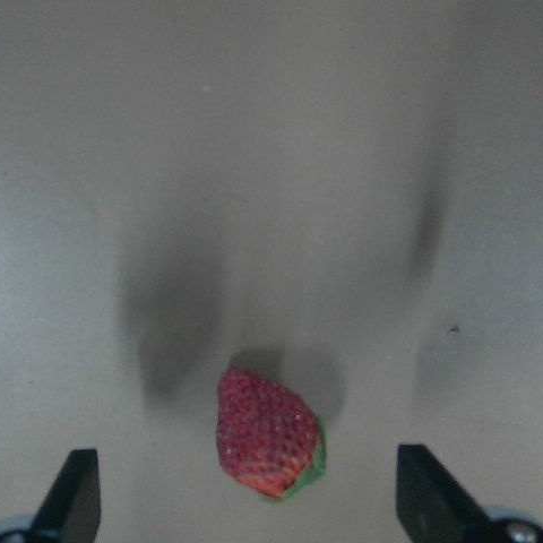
### The strawberry at (269,436): lateral and vertical shift needed to align the TCP?
Right 0.6 centimeters and up 1.4 centimeters

### what is distance of the strawberry at (269,436) to the camera
14.5 centimeters

